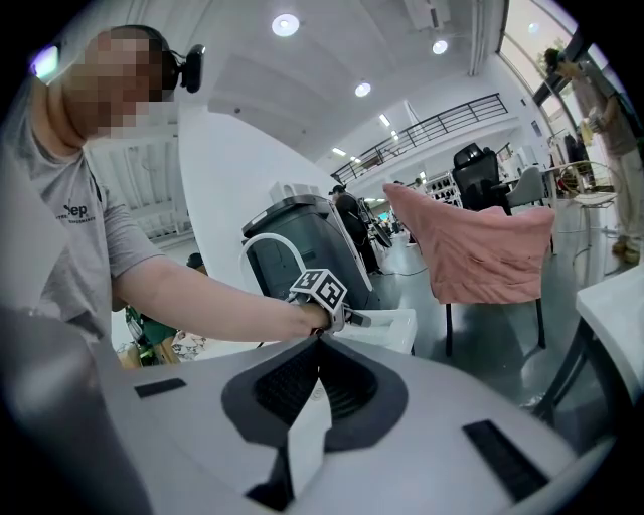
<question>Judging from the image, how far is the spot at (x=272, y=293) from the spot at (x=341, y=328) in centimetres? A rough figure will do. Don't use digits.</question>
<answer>seventy-seven centimetres</answer>
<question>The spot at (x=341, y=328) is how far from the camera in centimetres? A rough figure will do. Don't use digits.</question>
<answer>twenty-eight centimetres</answer>
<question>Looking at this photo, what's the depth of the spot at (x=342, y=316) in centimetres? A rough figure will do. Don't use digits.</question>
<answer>twenty-nine centimetres</answer>
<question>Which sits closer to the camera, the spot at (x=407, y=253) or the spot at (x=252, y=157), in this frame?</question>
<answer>the spot at (x=252, y=157)</answer>
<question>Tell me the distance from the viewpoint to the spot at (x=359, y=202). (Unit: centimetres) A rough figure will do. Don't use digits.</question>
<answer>two hundred eleven centimetres</answer>
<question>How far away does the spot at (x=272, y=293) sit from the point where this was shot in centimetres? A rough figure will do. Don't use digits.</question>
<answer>ninety-six centimetres</answer>
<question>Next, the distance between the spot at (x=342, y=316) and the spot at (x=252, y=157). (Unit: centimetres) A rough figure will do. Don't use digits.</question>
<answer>two hundred fifty-three centimetres</answer>
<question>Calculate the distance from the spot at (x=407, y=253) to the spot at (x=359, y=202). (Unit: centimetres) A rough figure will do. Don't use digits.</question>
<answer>one hundred forty-three centimetres</answer>
